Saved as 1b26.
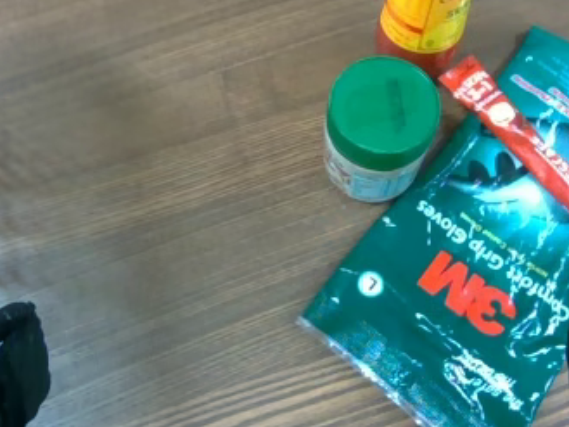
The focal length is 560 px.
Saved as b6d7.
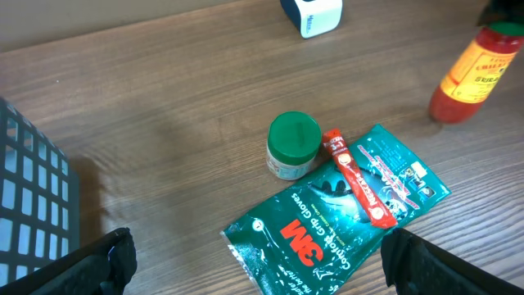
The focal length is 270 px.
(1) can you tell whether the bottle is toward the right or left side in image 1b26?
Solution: right
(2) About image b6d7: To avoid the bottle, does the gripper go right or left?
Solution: left
